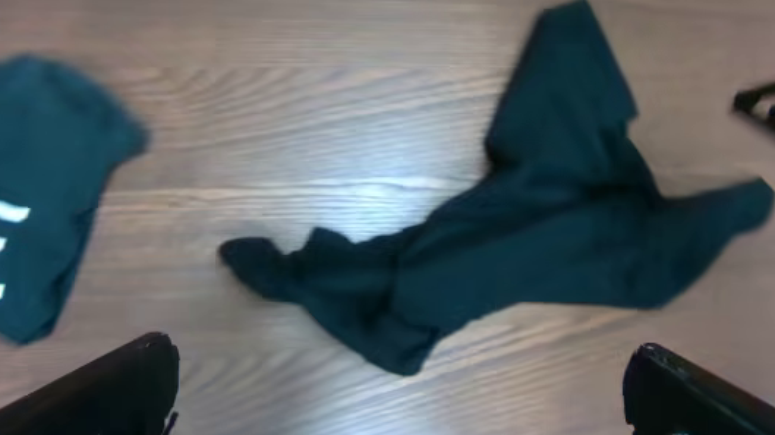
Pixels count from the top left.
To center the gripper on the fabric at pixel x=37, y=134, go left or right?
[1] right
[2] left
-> 2
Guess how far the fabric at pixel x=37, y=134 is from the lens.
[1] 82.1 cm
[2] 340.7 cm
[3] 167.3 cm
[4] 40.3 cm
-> 4
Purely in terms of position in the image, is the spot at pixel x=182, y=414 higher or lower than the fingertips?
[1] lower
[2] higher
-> 1
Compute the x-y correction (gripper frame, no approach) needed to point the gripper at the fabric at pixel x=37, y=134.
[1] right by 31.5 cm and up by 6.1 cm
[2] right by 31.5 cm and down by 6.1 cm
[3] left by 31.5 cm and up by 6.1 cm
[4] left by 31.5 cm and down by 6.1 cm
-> 4
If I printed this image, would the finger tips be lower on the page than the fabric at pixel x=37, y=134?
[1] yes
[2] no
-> 1
